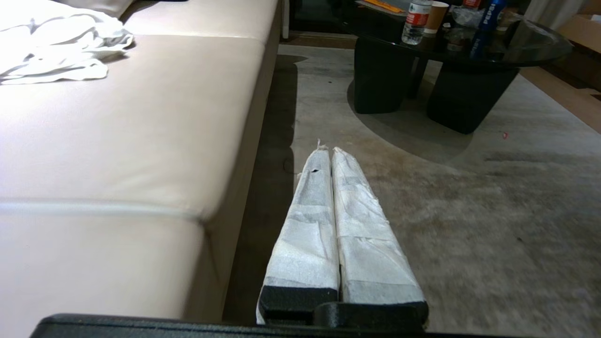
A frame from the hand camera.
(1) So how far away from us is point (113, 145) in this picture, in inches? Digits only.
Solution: 20
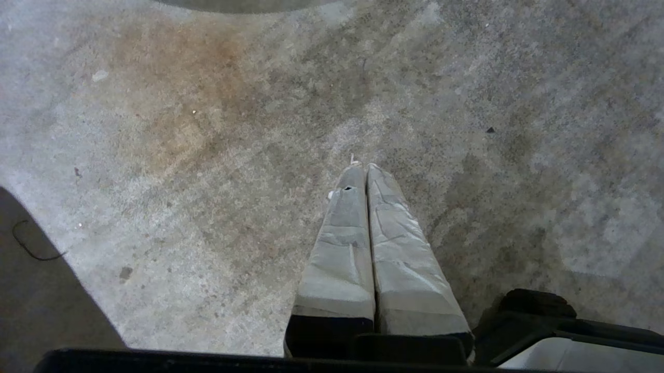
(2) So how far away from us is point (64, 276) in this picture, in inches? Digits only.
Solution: 22
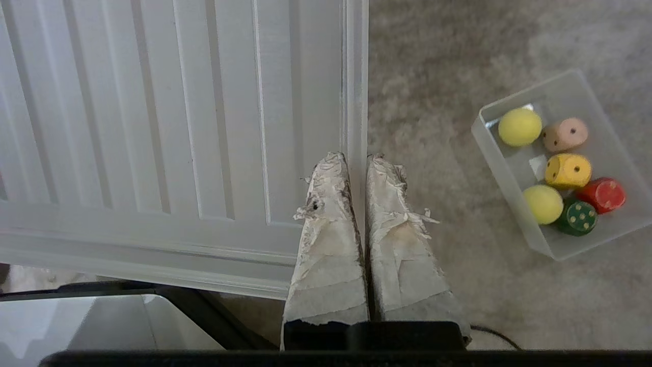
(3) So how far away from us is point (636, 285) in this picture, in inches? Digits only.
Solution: 21
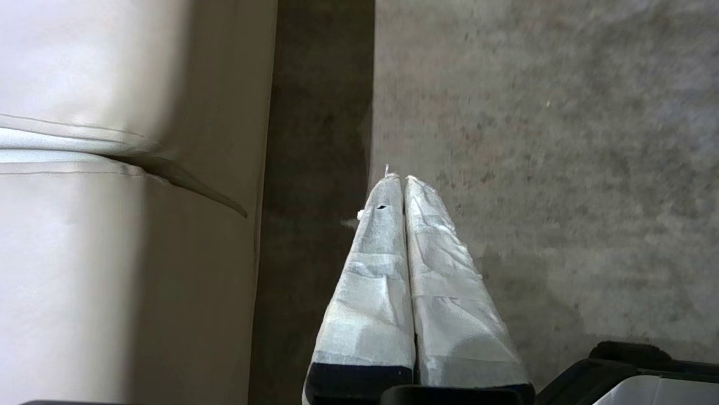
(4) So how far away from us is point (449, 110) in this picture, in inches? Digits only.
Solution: 26
